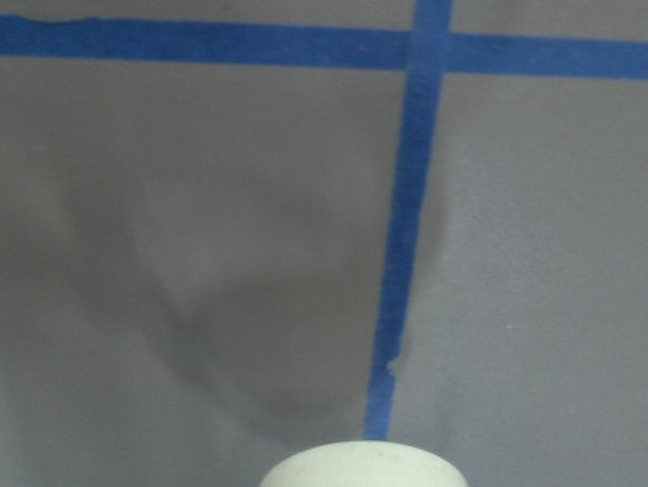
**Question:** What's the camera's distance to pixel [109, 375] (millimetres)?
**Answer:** It's about 173 millimetres away.

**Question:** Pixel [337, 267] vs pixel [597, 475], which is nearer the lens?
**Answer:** Pixel [337, 267], I think.

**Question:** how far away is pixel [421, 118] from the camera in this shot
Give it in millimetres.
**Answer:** Roughly 138 millimetres.

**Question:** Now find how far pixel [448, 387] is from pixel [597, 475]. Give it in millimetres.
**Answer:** Somewhere around 86 millimetres.

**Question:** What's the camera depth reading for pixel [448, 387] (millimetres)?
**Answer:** Its depth is about 182 millimetres.

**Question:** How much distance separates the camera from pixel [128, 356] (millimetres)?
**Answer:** I'd estimate 170 millimetres.

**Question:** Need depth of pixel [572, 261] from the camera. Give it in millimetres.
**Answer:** Its depth is about 161 millimetres.

